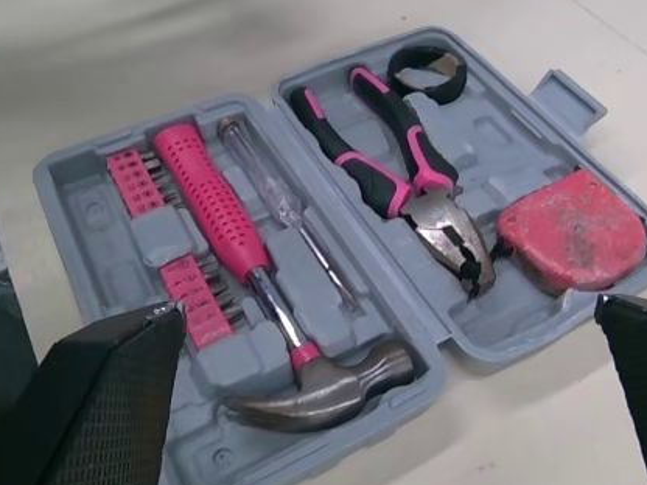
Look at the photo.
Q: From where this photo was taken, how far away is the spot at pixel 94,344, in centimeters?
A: Around 7.6 cm
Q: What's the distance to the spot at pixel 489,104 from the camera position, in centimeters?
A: Around 34.1 cm
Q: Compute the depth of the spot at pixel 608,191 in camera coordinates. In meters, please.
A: Around 0.287 m
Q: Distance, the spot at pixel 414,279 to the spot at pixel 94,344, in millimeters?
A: Around 202 mm
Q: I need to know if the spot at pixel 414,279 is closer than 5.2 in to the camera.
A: No
